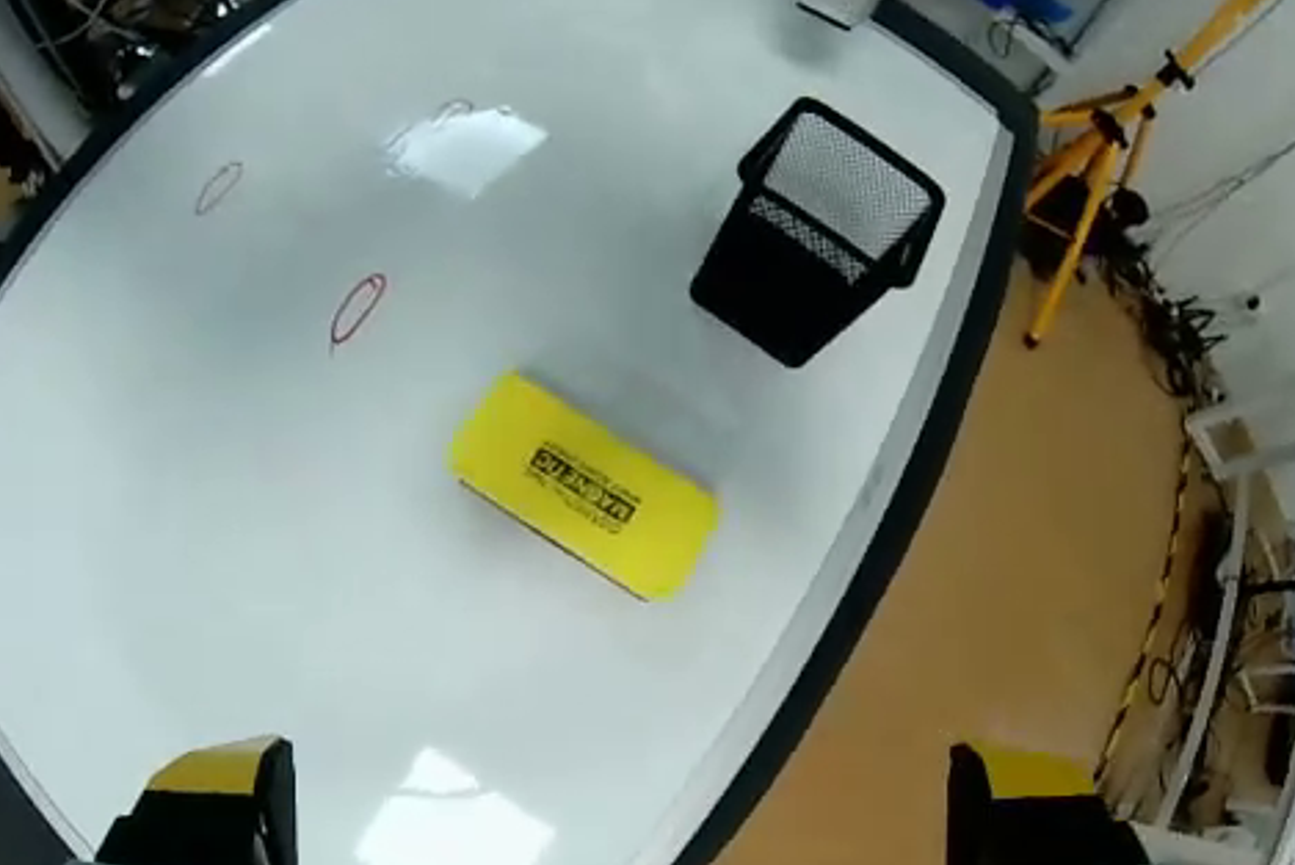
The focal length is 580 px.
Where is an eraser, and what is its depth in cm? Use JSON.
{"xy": [581, 490], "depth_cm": 23.2}
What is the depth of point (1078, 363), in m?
1.35
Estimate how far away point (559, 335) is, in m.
0.27
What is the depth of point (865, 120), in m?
0.34
